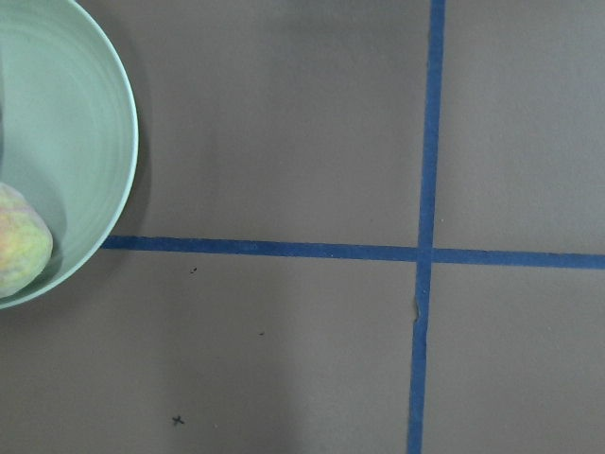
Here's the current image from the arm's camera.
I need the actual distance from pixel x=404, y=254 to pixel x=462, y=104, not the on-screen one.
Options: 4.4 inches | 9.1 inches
4.4 inches
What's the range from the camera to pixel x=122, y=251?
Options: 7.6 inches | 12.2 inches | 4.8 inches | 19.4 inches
12.2 inches
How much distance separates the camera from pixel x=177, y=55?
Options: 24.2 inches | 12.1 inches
12.1 inches
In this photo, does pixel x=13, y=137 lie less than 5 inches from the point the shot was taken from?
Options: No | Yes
No
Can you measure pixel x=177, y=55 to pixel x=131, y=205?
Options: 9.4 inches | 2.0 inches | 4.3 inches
4.3 inches
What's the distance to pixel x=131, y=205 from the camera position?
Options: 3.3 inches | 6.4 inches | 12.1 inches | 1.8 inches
12.1 inches
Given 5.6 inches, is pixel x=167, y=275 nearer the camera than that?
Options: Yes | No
No
